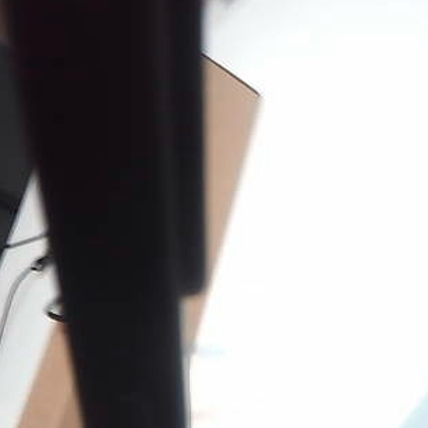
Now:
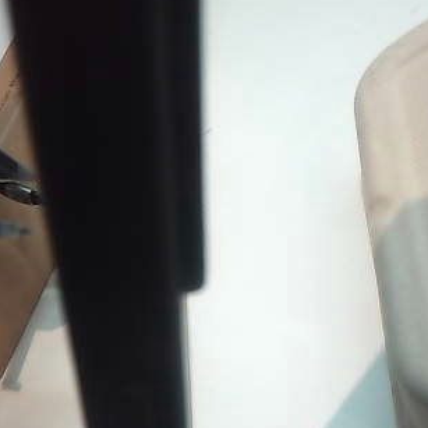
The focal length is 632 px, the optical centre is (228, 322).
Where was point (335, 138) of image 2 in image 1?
out of view
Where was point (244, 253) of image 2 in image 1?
[390, 361]
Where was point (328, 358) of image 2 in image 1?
out of view
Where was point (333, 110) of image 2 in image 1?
out of view
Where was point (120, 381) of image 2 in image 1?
on the gripper
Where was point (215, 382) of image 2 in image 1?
out of view
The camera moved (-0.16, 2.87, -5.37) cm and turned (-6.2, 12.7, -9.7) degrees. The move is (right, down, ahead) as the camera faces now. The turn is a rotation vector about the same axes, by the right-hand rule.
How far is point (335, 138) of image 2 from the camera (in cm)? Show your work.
In image 1: out of view, so can't triangulate
Estimated depth: about 31.1 cm
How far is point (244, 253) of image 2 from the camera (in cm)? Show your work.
In image 1: (390, 361)
Lens distortion: small
Corrected for the turn = (390, 361) rotated by (6.2, -12.7, 9.7) degrees = (244, 307)
Parallax in y = 307 - 253 = 54 px
Pixels from centre = 307 - 322 = -15 px
Depth = (focal length * move down - pixels from centre * move ahead) / parallax = (632 * 2.87 - (-15) * (-5.37)) / 54 = (1813.84 - 80.55) / 54 = 1733.29 / 54 = 32.1 cm
